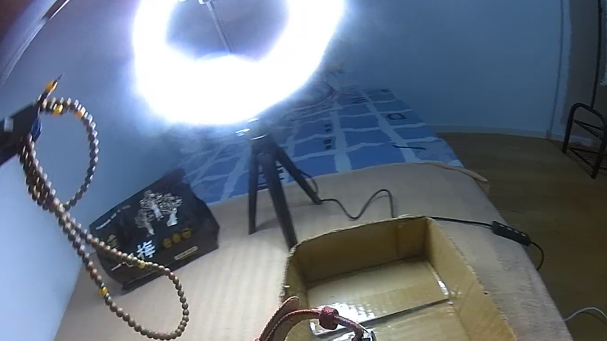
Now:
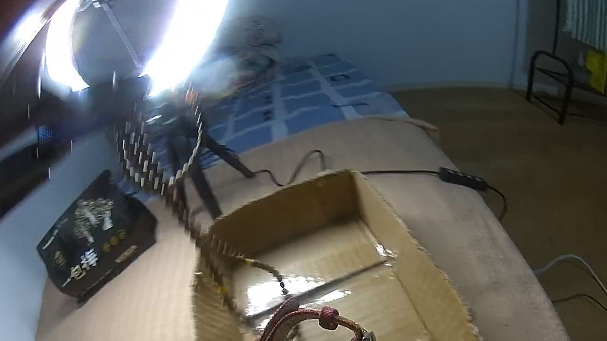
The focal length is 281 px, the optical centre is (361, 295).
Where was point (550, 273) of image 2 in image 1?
[572, 323]
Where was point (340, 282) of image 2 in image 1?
[409, 313]
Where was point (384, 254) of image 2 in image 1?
[447, 293]
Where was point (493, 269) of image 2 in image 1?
[532, 315]
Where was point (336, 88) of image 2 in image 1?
[394, 127]
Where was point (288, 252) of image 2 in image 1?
[361, 280]
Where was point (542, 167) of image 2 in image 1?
[573, 221]
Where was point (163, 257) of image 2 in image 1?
[227, 263]
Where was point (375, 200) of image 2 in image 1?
[447, 246]
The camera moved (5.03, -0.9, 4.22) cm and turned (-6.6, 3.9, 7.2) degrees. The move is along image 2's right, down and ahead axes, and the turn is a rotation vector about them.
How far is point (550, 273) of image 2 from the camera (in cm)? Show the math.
Match in image 1: (572, 323)
Lens distortion: too large to triangulate
Depth by eye ~ 60.1 cm
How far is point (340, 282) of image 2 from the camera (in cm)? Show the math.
Match in image 1: (409, 313)
Lens distortion: small
With the camera's turn undone = (409, 313) rotated by (6.6, -3.9, -7.2) degrees = (389, 276)
Disparity in x = 389 - 340 = 49 px
Pixels from centre = 389 - 361 = 28 px
Depth = (focal length * move right - pixels from centre * move ahead) / disparity = (281 * 5.03 - 28 * 4.22) / 49 = (1413.43 - 118.16) / 49 = 1295.27 / 49 = 26.4 cm
